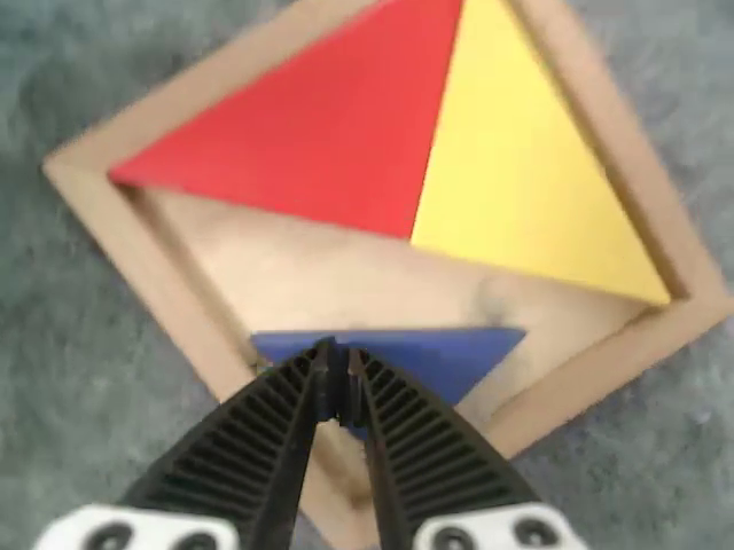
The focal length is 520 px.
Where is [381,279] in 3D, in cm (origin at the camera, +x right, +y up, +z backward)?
(0.5, -0.3, -14.0)

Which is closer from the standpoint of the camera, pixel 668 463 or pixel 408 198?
pixel 408 198

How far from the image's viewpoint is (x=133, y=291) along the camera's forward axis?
0.135 m

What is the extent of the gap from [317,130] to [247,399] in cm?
6.4

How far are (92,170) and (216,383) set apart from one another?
0.059 metres

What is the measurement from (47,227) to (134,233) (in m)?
0.025

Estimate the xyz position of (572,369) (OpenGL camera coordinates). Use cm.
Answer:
(5.9, -2.8, -14.5)

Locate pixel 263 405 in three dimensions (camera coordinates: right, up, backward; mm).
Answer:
(-19, -27, -102)

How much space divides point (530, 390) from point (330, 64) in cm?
10.1

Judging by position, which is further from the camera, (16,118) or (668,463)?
(668,463)

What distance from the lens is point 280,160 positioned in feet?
0.411

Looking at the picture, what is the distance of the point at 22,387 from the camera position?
0.442ft

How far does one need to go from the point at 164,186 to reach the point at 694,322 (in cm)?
14.3

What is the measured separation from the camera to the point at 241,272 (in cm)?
13.6

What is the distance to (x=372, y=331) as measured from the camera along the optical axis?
14.0 centimetres

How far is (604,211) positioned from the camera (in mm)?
135

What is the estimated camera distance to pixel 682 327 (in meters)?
0.142

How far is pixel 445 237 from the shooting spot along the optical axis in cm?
13.1

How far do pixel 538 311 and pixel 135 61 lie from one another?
123 millimetres

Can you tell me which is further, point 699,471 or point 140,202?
point 699,471

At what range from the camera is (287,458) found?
9.4 centimetres
